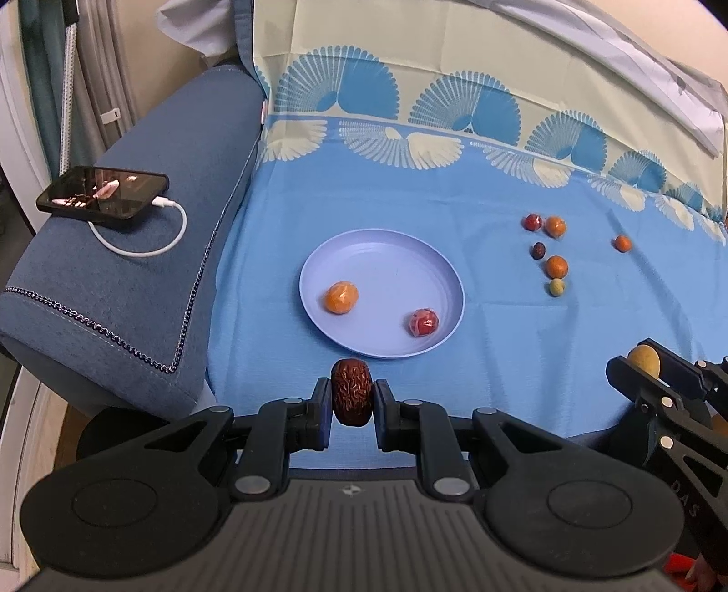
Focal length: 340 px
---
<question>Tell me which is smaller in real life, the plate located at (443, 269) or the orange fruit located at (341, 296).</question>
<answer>orange fruit</answer>
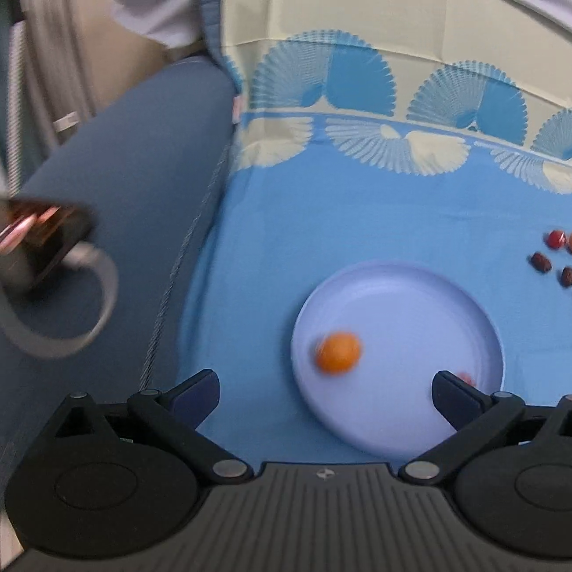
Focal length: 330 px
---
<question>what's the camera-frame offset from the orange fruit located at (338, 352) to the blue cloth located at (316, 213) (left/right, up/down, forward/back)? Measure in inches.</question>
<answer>0.9 to the left / 6.0 up / 6.1 forward</answer>
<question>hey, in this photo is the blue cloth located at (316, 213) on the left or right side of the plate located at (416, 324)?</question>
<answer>left</answer>
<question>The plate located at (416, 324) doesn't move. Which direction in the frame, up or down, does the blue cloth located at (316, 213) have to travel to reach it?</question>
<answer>down</answer>
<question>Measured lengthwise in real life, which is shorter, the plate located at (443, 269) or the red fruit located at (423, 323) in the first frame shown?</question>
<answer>red fruit</answer>
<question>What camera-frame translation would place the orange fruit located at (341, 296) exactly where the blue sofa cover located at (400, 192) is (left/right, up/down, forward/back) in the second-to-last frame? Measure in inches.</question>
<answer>3.7 to the right / 7.3 up / 7.2 forward</answer>
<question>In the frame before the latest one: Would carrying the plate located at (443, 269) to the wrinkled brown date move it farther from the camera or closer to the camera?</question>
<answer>closer</answer>
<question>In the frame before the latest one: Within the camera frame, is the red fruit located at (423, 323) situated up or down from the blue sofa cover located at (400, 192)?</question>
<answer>down</answer>
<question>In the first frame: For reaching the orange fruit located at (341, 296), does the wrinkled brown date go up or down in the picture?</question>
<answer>up</answer>
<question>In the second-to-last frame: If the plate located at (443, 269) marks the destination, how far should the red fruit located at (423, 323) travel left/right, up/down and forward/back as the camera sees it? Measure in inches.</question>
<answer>1.6 to the right / 2.6 up / 2.4 forward</answer>
